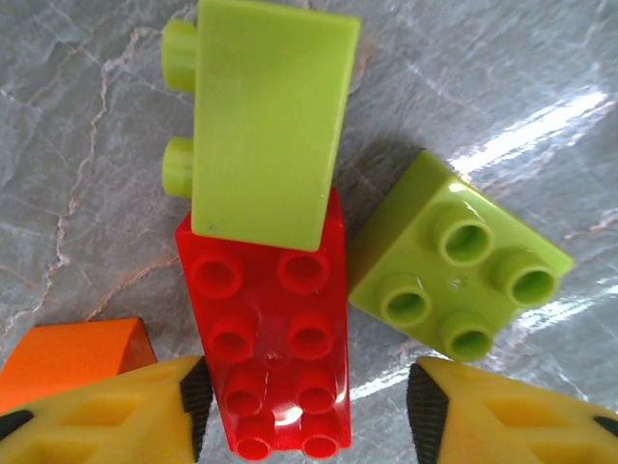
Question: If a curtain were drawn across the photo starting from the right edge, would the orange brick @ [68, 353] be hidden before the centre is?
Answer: No

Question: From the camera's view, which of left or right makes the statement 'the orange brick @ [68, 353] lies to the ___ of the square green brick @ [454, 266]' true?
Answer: Left

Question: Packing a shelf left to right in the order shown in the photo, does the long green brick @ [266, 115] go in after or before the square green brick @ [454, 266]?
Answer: Before

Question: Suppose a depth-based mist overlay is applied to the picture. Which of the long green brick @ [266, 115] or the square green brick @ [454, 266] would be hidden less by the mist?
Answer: The long green brick

